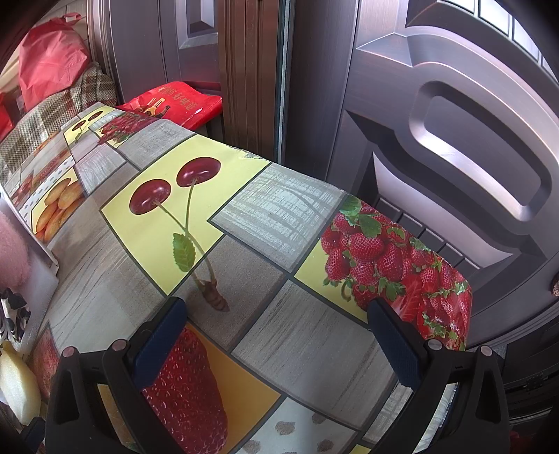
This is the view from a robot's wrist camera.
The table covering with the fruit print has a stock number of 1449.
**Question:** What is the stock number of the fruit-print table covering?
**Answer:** Its stock number is 1449.

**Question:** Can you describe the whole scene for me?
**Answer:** A black gripper reaches in from the bottom edge over a table covered with a fruit-patterned cloth of grey and yellow patches. A grey panel with a raised, rounded design stands on the right, beside a brown upright post. Red items sit at the far end of the table, and a few partly visible objects are along the left edge.

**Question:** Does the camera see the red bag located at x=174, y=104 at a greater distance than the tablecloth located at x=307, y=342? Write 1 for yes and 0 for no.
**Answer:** 1

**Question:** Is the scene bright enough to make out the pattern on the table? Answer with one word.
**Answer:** Yes

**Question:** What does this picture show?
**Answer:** It shows a black two-fingered gripper over a table with a fruit-print covering, next to a grey panel with a raised design.

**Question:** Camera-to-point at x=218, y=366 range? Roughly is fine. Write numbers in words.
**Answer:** Nine centimetres

